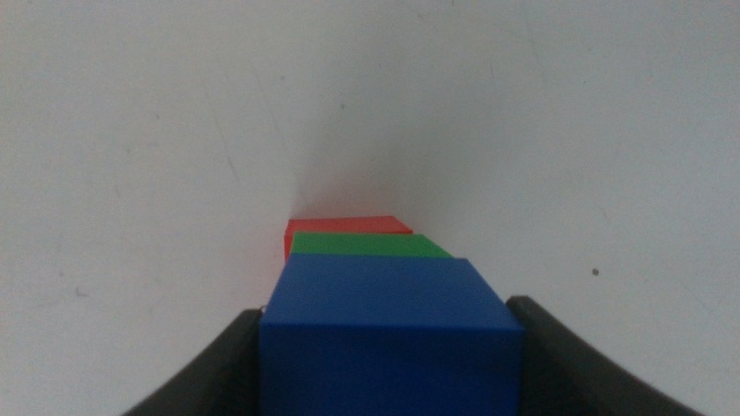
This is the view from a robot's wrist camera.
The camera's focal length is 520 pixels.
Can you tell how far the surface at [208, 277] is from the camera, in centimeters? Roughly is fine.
~24 centimeters
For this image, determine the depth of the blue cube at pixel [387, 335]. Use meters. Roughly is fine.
~0.10 meters
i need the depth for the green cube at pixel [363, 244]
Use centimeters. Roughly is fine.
~18 centimeters
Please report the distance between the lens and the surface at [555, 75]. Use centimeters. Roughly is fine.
~25 centimeters
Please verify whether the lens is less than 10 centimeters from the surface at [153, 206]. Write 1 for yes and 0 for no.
0
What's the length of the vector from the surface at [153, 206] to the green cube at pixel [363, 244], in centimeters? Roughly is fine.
~11 centimeters
